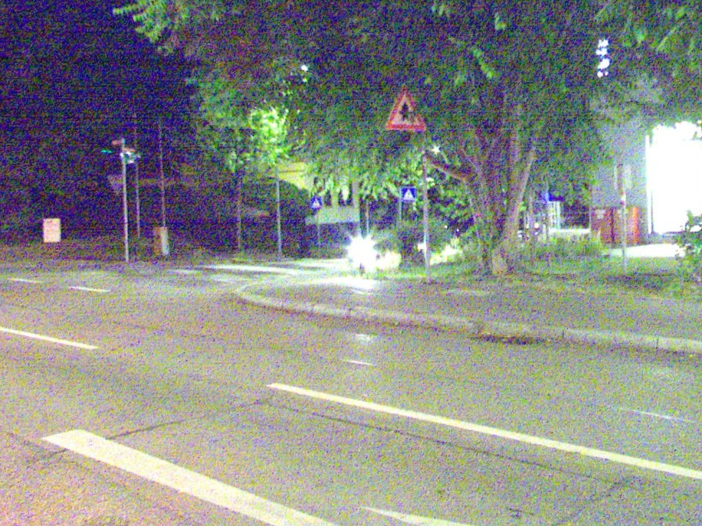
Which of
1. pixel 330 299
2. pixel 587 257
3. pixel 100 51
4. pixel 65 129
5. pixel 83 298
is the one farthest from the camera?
pixel 100 51

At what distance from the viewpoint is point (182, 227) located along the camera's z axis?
43489 mm

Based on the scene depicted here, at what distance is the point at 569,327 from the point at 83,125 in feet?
93.4

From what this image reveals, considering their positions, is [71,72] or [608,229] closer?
[608,229]

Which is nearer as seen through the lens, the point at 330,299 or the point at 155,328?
the point at 155,328

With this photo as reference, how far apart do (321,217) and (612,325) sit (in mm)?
37310

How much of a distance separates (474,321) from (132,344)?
3.88 m

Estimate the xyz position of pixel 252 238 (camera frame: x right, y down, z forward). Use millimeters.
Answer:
(-4846, -1239, 39206)

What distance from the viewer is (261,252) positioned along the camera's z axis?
129 feet

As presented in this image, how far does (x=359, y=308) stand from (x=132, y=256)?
2507cm

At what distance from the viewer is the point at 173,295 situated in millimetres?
15112

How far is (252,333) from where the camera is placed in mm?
9600

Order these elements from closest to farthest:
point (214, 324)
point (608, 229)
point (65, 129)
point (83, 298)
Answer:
1. point (214, 324)
2. point (83, 298)
3. point (608, 229)
4. point (65, 129)

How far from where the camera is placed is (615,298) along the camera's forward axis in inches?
393

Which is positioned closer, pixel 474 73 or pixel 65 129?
pixel 474 73

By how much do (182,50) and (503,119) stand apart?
539 centimetres

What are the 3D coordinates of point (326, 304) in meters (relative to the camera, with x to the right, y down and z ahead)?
(-0.33, 0.58, 11.33)

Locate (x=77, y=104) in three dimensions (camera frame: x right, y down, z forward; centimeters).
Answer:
(-1119, -644, 3284)

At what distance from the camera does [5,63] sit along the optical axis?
113 feet

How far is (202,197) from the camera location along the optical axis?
1584 inches

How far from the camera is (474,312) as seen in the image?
31.4 ft

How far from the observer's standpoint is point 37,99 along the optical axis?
3299 cm

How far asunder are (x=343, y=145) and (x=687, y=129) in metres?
6.18
